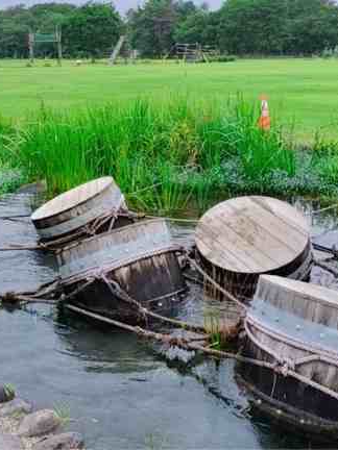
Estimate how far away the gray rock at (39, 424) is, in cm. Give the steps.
Edges: (17, 433), (60, 417)
Physical size ≈ 24.8 cm
Apparent size = sqrt((60 - 17)^2 + (433 - 417)^2) = 46 px
Focal length ≈ 750 px
Distance from the camera = focal length * physical size / apparent size = 750 * 24.8 / 46 = 404.3 cm
